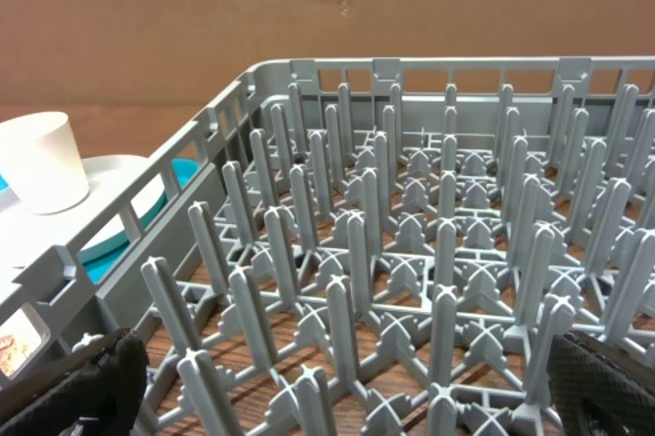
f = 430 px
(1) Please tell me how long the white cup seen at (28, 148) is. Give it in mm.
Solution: 101
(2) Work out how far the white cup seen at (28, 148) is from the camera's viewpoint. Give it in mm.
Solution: 390
